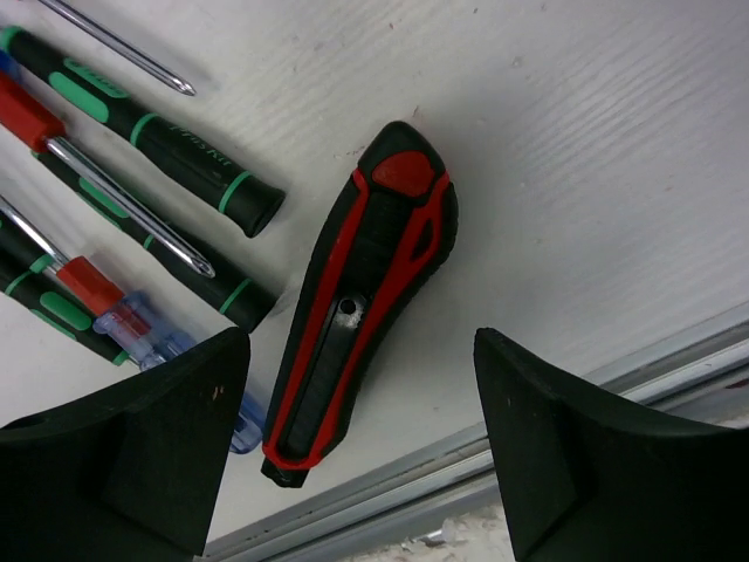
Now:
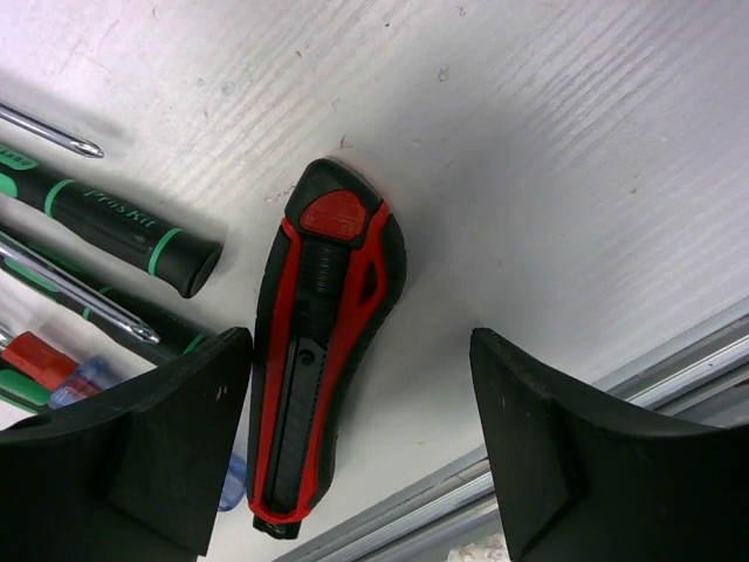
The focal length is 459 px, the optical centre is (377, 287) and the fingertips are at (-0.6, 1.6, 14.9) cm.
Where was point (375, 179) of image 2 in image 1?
[440, 148]
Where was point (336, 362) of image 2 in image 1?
[377, 313]
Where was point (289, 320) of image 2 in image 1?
[342, 267]
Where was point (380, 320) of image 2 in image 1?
[426, 277]
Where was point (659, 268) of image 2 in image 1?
[679, 263]
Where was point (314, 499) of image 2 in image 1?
[327, 447]
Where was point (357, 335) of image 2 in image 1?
[402, 288]
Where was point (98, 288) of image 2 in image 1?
[162, 220]
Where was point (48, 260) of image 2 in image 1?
[121, 186]
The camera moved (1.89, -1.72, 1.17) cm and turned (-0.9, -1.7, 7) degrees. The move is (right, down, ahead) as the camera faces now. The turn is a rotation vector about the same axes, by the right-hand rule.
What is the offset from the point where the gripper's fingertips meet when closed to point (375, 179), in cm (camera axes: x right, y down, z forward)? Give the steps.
Match in image 1: (440, 148)
Lens distortion: small
Without the rotation = (440, 148) rotated by (0.9, 1.7, -7) degrees = (436, 132)
Shift in x = 436 - 375 = 61 px
Pixels from centre = 436 - 377 = 59 px
Depth = (focal length · move right - pixels from centre · move ahead) / shift = (459 · 1.89 - 59 · 1.17) / 61 = (867.51 - 69.03) / 61 = 798.48 / 61 = 13.1 cm
Right of the camera = (x - centre x) · depth / focal length = (375 - 377) · 13.1 / 459 = -0.1 cm
Down from the camera = (y - centre y) · depth / focal length = (179 - 287) · 13.1 / 459 = -3.1 cm
From the fingertips = (right, down, depth) - fingertips = (-0.1, -3.1, 13.1) - (-0.6, 1.6, 14.9) = (0.5, -4.7, -1.8) cm
Would the fingertips close on that exact spot? no
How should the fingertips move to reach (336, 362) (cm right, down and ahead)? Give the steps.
Match in image 1: (377, 313)
Lens distortion: small
Without the rotation = (377, 313) rotated by (0.9, 1.7, -7) degrees = (393, 305)
Shift in x = 393 - 336 = 57 px
Pixels from centre = 393 - 377 = 16 px
Depth = (focal length · move right - pixels from centre · move ahead) / shift = (459 · 1.89 - 16 · 1.17) / 57 = (867.51 - 18.72) / 57 = 848.79 / 57 = 14.9 cm
Right of the camera = (x - centre x) · depth / focal length = (336 - 377) · 14.9 / 459 = -1.3 cm
Down from the camera = (y - centre y) · depth / focal length = (362 - 287) · 14.9 / 459 = 2.4 cm
From the fingertips = (right, down, depth) - fingertips = (-1.3, 2.4, 14.9) - (-0.6, 1.6, 14.9) = (-0.7, 0.8, 0.0) cm
Would the fingertips close on that exact spot? yes
